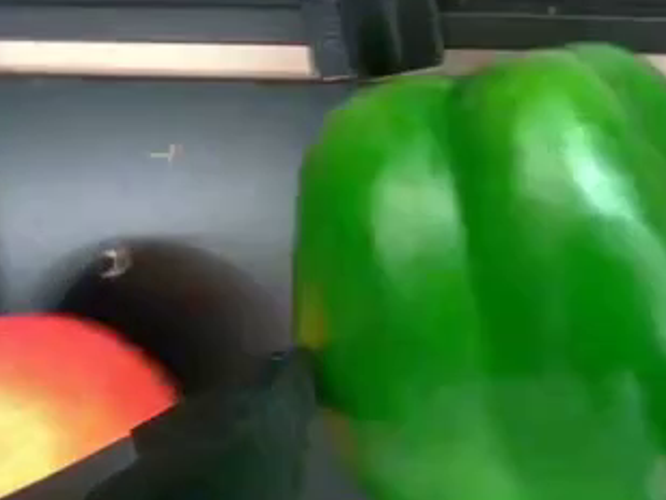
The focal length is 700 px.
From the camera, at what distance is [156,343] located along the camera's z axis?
196 mm

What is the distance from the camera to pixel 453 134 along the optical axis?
0.10 meters

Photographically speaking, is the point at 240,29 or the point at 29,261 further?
the point at 29,261

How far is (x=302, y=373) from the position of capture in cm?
10.2

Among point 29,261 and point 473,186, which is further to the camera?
point 29,261

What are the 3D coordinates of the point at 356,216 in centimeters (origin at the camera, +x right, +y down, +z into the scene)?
(0.4, -0.5, 10.0)

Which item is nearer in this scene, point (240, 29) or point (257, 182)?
point (240, 29)

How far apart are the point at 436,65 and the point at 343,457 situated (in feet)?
0.25

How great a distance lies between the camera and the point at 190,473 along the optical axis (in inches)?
2.80

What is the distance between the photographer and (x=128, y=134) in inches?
7.15

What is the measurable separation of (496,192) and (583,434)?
3.8 centimetres

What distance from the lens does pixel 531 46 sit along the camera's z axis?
0.459 ft

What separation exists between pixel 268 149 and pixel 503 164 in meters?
0.09

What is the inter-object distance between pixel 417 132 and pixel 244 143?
0.08 meters

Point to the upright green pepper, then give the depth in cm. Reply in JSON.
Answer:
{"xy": [522, 300], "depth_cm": 9.3}

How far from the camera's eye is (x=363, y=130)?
4.04 inches

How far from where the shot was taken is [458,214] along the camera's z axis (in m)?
0.10

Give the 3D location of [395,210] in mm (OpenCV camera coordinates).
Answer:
(9, -6, 98)
